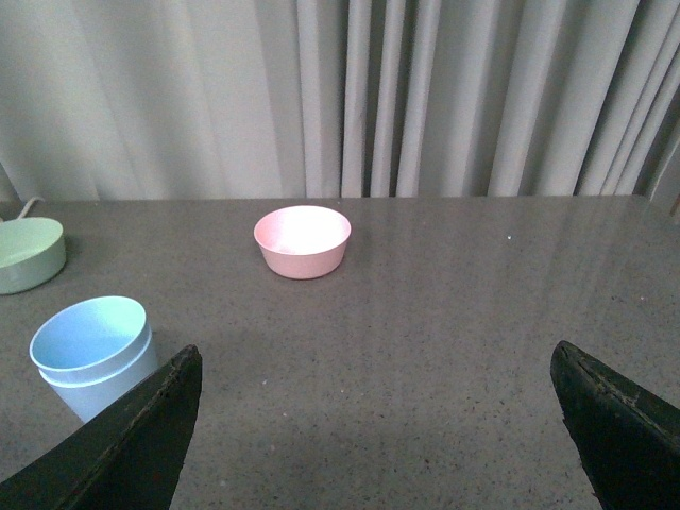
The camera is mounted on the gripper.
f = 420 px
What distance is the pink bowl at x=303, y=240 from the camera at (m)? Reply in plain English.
The pink bowl at x=303, y=240 sits 0.577m from the camera.
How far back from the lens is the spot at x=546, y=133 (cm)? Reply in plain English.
The z-distance from the camera to the spot at x=546, y=133 is 66.5cm.
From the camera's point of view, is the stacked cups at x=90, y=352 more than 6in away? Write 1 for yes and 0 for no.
1
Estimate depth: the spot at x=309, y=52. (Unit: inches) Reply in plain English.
The range from the camera to the spot at x=309, y=52 is 22.1in.
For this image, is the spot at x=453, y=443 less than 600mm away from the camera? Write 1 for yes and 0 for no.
1
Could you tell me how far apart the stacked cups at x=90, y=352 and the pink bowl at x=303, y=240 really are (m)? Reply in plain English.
The Euclidean distance from the stacked cups at x=90, y=352 to the pink bowl at x=303, y=240 measures 0.297m.
